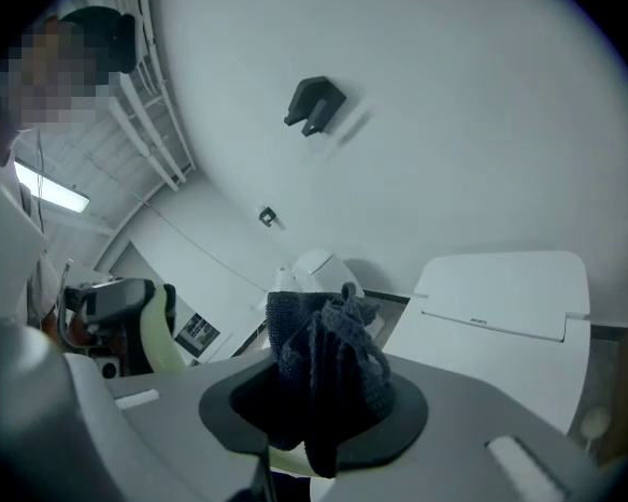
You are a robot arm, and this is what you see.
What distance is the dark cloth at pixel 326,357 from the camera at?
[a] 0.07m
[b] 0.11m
[a] 0.07m
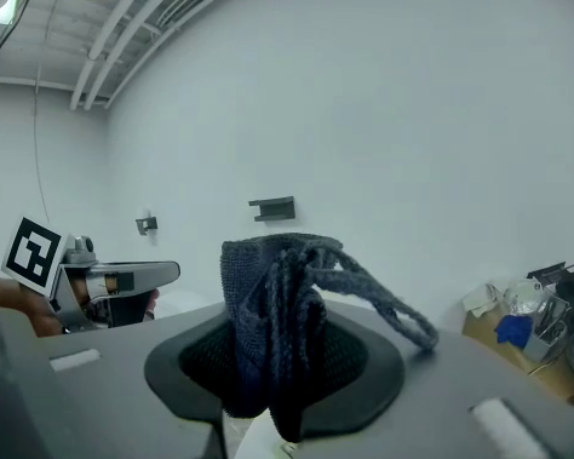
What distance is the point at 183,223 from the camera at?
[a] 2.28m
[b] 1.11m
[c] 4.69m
[b] 1.11m
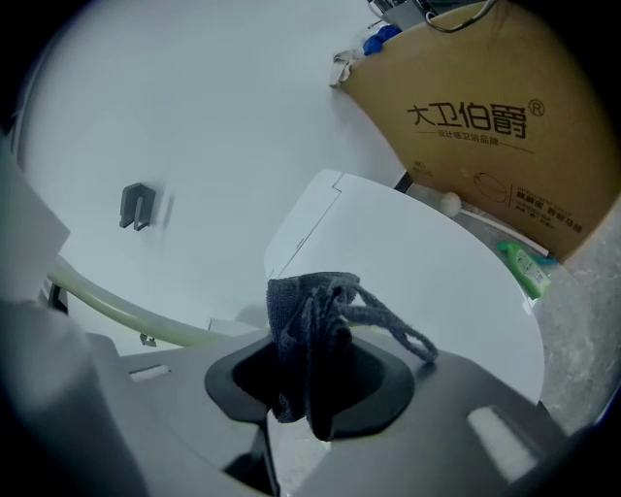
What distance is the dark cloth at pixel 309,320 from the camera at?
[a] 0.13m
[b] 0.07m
[b] 0.07m
